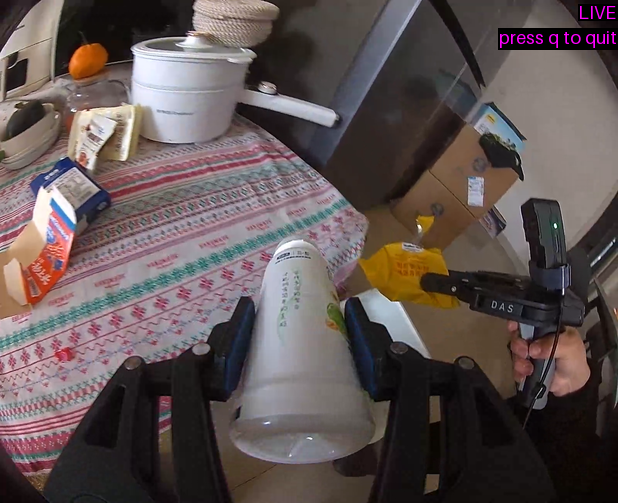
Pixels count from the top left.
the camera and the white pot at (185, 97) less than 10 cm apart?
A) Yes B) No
B

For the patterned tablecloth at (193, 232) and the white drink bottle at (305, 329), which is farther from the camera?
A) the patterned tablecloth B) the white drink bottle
A

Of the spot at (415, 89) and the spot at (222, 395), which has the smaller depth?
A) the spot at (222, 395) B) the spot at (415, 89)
A

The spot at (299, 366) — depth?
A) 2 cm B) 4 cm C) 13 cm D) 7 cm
D

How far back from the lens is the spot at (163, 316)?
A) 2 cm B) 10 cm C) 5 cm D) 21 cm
D

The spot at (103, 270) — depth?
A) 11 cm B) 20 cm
B

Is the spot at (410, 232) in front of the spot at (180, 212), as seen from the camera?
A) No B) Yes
A

